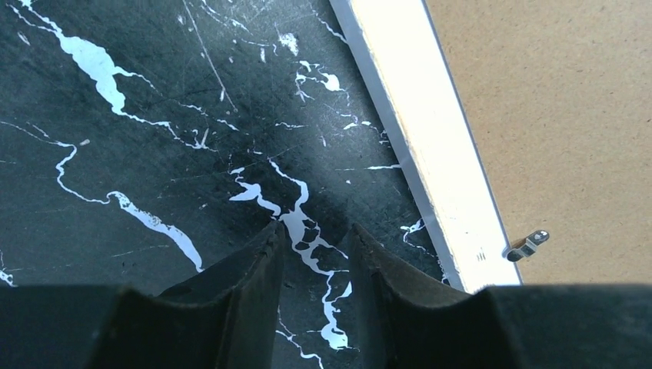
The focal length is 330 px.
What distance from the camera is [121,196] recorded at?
5.20 inches

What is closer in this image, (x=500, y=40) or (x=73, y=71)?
(x=73, y=71)

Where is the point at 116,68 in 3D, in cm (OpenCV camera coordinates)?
(-7.2, -4.2, 11.7)

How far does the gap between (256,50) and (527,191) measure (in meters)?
0.147

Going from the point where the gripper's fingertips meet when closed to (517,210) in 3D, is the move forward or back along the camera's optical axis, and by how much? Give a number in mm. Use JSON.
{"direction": "forward", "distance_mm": 20}

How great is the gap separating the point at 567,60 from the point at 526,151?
0.142 feet

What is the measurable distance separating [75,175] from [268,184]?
7.4 centimetres

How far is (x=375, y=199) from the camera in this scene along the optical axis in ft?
0.506

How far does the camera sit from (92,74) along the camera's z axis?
0.380 ft

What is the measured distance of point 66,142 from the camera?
122 millimetres

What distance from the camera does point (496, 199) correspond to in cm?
15.7

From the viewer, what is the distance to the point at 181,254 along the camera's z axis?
0.146 metres

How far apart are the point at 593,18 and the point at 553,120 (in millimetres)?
44

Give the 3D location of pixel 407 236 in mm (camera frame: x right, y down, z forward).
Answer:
(44, 24, 165)

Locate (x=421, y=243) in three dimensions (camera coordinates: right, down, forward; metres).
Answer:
(0.052, 0.028, 0.168)

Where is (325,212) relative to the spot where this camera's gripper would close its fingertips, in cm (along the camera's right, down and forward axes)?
(0.5, -0.6, 0.2)

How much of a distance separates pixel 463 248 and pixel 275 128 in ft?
0.340

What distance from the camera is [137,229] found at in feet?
0.453

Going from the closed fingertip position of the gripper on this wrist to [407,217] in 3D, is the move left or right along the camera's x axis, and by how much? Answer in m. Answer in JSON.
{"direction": "right", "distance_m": 0.045}

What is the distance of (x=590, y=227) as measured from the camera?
0.605 feet

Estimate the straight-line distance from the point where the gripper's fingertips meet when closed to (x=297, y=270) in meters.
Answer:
0.026

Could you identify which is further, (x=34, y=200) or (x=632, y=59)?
(x=632, y=59)

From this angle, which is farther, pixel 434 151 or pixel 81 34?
pixel 434 151

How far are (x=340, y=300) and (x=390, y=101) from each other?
103mm

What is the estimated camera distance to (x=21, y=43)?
4.29 inches
